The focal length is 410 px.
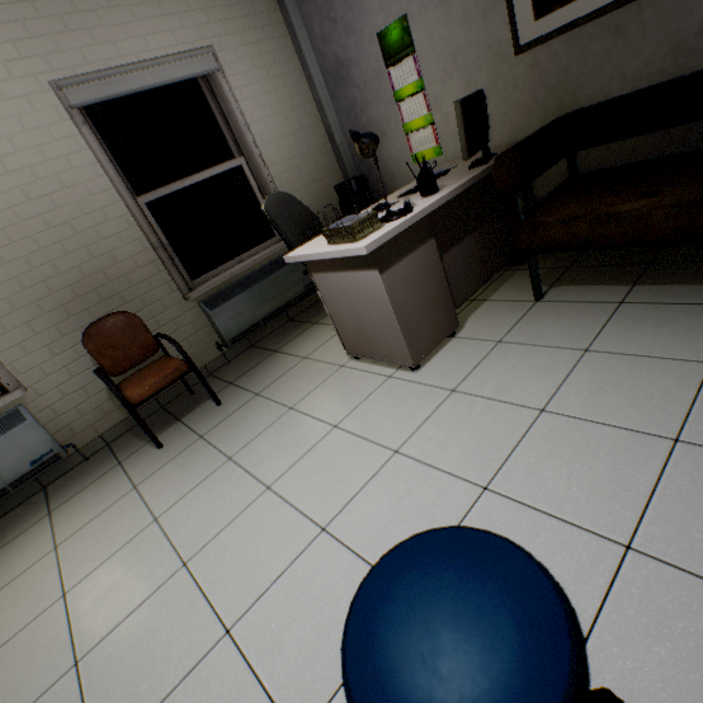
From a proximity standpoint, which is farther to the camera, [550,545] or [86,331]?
[86,331]

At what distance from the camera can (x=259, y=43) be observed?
153 inches

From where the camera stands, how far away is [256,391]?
10.5ft

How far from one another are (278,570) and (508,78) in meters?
3.42

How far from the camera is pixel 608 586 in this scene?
1145 millimetres

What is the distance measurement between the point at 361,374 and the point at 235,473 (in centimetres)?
101

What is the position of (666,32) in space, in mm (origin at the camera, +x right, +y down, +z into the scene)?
(1745, -1759, 2238)

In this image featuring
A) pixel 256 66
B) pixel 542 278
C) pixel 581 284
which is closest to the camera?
pixel 581 284

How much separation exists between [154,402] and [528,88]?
3.83 m

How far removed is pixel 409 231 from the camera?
2.33 m

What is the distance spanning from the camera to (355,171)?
4430 millimetres

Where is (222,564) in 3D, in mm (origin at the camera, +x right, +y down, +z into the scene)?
(-571, 950, 1803)

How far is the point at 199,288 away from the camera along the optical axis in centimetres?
372

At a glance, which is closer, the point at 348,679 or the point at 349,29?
the point at 348,679

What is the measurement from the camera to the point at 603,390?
70.8 inches

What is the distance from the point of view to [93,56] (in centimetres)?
312

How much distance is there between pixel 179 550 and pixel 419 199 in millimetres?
2375

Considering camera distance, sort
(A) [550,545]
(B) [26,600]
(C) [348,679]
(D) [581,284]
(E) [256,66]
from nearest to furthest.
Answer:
(C) [348,679]
(A) [550,545]
(B) [26,600]
(D) [581,284]
(E) [256,66]

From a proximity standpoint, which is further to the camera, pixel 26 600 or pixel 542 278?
pixel 542 278

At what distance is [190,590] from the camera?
1.74 m

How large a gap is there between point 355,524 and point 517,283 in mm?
2205

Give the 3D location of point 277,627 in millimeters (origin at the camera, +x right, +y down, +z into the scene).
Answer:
(-264, 993, 1443)

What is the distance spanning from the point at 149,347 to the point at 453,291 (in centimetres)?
240
